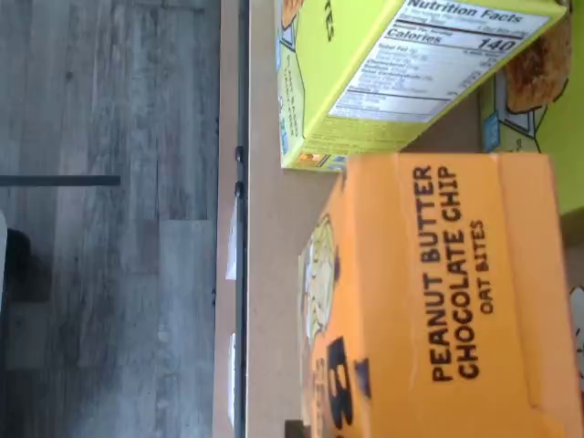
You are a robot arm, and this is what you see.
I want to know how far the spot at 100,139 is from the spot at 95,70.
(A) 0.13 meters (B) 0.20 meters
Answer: (A)
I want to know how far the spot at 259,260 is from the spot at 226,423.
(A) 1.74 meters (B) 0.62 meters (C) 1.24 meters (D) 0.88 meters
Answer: (B)
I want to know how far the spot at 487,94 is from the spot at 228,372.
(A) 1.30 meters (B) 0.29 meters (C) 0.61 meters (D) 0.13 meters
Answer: (C)
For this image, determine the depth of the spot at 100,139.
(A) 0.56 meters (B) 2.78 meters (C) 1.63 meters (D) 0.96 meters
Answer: (D)
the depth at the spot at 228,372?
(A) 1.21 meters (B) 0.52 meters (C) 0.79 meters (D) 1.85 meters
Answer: (C)
